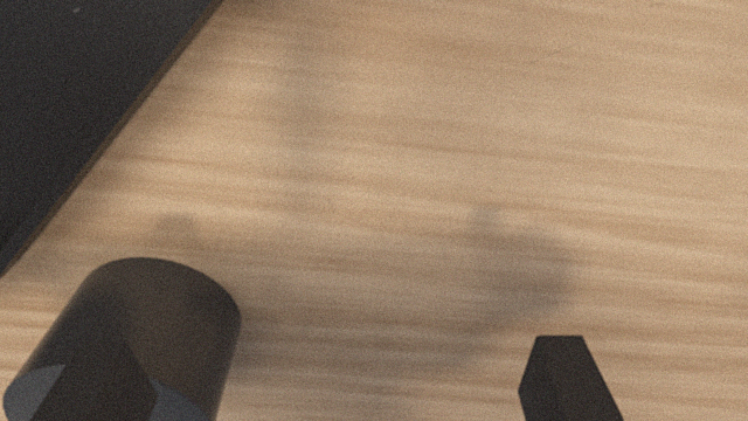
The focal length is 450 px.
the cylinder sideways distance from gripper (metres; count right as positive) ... -0.056
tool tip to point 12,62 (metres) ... 0.111
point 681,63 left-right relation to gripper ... right
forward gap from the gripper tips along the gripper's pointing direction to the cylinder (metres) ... 0.029
